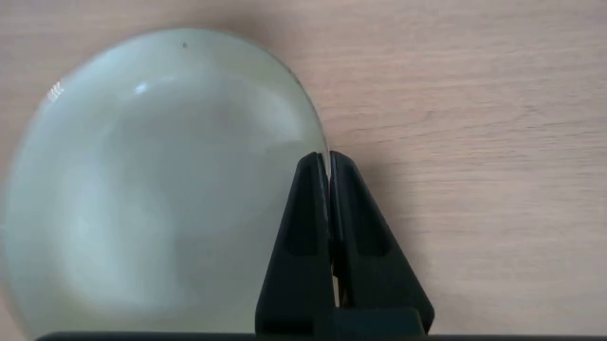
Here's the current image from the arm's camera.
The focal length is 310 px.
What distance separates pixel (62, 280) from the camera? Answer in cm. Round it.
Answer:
The camera is 16 centimeters from pixel (62, 280).
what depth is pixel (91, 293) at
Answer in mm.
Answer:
Roughly 157 millimeters from the viewpoint.
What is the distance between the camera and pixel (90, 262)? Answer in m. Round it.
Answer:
Its depth is about 0.16 meters.
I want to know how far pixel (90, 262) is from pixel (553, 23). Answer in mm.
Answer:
Best guess: 284 millimeters.
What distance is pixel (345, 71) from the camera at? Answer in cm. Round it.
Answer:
It's about 18 centimeters away.
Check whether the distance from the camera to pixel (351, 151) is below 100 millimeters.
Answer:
No
